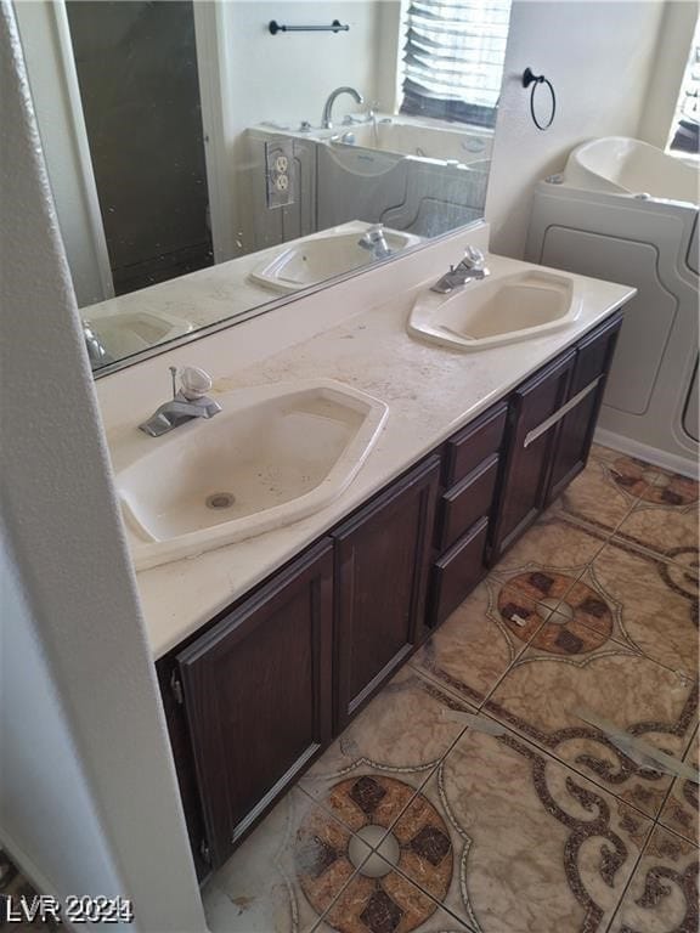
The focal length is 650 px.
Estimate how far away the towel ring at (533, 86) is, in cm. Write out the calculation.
Edges: (528, 67), (546, 130)
Real size ≈ 22.8 cm
Apparent size = √((546 - 528)² + (130 - 67)²) = 66 px
Depth = focal length × real size / apparent size = 650 × 22.8 / 66 = 224.5 cm
